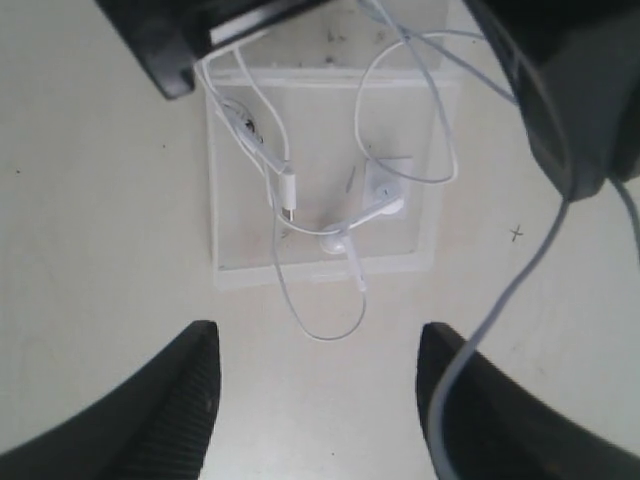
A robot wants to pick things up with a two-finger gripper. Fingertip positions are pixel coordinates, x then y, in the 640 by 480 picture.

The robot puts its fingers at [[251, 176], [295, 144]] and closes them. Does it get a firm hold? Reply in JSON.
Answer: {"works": true}

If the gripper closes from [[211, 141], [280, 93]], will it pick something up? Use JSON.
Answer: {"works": false, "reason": "slips"}

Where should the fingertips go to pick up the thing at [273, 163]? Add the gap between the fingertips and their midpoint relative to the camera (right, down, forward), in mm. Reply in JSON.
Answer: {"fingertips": [[243, 181], [304, 140]], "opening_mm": 32, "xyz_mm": [-20, -26, 220]}

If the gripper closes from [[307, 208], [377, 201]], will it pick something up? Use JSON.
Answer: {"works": false, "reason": "slips"}

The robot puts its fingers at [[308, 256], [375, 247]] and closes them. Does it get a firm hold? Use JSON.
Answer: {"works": true}

